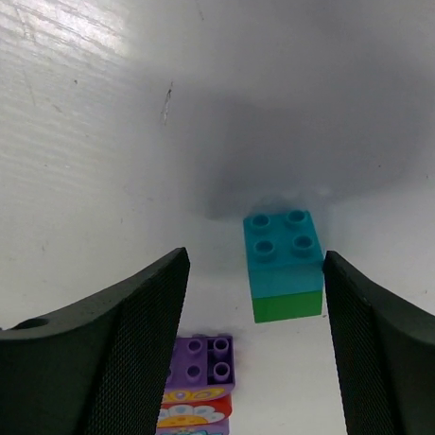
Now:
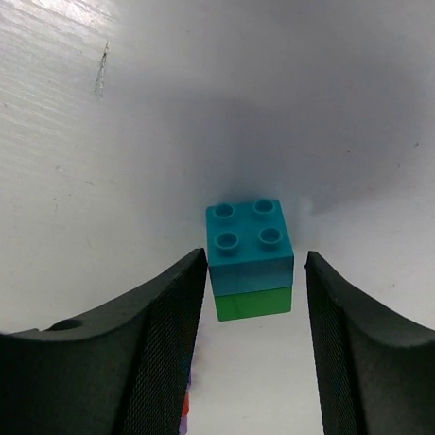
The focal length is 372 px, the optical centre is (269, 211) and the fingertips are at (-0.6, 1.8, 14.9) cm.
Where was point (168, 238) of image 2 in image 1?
[216, 248]
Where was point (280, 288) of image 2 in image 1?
[312, 292]
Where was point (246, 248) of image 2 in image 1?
[280, 254]
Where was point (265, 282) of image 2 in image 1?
[298, 285]
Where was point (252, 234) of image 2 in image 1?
[286, 242]
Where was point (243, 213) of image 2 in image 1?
[278, 222]
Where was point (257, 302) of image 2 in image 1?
[291, 304]
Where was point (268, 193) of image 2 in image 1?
[302, 204]
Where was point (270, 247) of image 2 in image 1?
[303, 253]
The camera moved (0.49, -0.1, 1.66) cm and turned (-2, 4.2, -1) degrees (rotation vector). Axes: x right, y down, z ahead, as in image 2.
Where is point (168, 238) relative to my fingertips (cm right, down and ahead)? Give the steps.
In image 1: (216, 248)
Lens distortion: small
With the camera's turn undone = (216, 248) rotated by (2, -4.2, 1) degrees = (187, 234)
Shift in x = 187 - 168 = 19 px
Pixels from centre = 187 - 269 = -82 px
Depth = (focal length · move right - pixels from centre · move ahead) / shift = (372 · 0.49 - (-82) · 1.66) / 19 = (182.28 - (-136.12)) / 19 = 318.4 / 19 = 16.8 cm
Right of the camera = (x - centre x) · depth / focal length = (168 - 269) · 16.8 / 372 = -4.6 cm
Down from the camera = (y - centre y) · depth / focal length = (238 - 211) · 16.8 / 372 = 1.2 cm
Offset = (right, down, depth) - fingertips = (-4.6, 1.2, 16.8) - (-0.6, 1.8, 14.9) = (-4.0, -0.6, 1.9) cm
Would closing now pinch that exact spot? maybe
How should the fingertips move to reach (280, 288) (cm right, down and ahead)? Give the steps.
In image 1: (312, 292)
Lens distortion: small
With the camera's turn undone = (312, 292) rotated by (2, -4.2, 1) degrees = (283, 279)
Shift in y = 279 - 288 = -9 px, too small to triangulate
Estimated depth ≈ 14.6 cm
Right of the camera = (x - centre x) · depth / focal length = (280 - 269) · 14.6 / 372 = 0.4 cm
Down from the camera = (y - centre y) · depth / focal length = (288 - 211) · 14.6 / 372 = 3.0 cm
Offset = (right, down, depth) - fingertips = (0.4, 3.0, 14.6) - (-0.6, 1.8, 14.9) = (1.0, 1.2, -0.3) cm
Would closing now pinch that exact spot? yes
